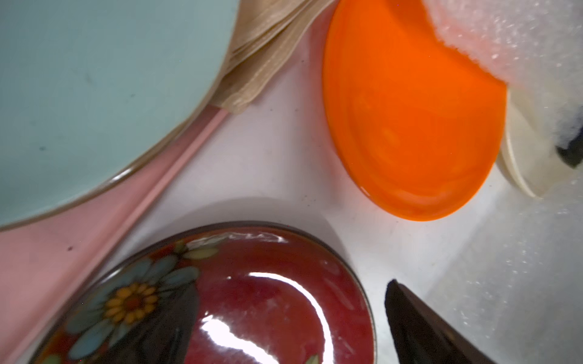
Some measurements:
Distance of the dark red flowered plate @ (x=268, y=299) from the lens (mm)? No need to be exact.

About 107 mm

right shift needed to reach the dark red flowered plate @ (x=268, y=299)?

No

